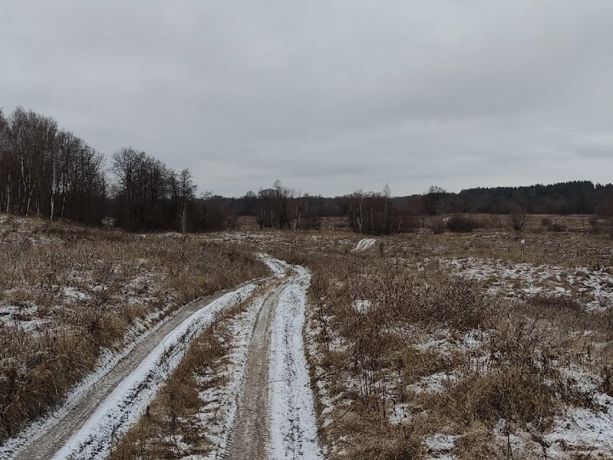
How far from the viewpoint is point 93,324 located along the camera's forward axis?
409 inches

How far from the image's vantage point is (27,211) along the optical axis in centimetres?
4858

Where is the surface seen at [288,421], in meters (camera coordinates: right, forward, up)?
(-0.33, 7.40, -3.39)

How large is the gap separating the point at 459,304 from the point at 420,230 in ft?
225

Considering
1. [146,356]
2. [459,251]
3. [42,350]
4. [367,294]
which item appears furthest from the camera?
[459,251]

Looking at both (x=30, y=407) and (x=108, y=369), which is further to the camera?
(x=108, y=369)

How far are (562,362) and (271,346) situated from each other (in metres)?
6.87

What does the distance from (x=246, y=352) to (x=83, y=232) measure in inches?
1147

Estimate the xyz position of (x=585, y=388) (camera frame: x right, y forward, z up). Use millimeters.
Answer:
(4718, 7186, -2678)

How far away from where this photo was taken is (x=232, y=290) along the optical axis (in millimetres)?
20767

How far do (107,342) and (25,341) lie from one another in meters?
1.98

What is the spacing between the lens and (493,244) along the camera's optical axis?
155 ft

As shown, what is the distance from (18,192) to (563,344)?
209 feet

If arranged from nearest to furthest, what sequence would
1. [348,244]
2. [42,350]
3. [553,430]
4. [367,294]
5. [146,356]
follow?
[553,430]
[42,350]
[146,356]
[367,294]
[348,244]

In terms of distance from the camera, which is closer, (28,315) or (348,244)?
(28,315)

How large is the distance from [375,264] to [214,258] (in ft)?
36.3

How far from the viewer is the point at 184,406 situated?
767 cm

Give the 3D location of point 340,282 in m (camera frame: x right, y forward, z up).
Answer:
(1.57, 19.90, -2.49)

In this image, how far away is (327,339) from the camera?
37.5 ft

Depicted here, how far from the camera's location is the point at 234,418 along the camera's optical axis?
7.39m

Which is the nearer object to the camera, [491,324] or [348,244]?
[491,324]

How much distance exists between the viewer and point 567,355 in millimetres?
8672

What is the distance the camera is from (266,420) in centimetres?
738
